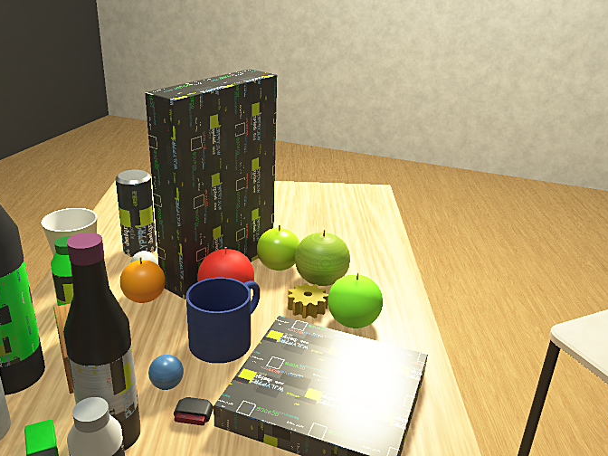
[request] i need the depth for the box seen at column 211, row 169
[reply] 81.0 centimeters
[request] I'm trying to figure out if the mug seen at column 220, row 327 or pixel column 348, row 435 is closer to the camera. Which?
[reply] Pixel column 348, row 435
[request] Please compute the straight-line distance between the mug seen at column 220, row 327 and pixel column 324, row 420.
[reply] 17.1 centimeters
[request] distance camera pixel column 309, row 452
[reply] 60.2 centimeters
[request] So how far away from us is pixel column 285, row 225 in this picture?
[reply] 107.4 centimeters
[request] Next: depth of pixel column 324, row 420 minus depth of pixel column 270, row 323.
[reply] -19.5 centimeters
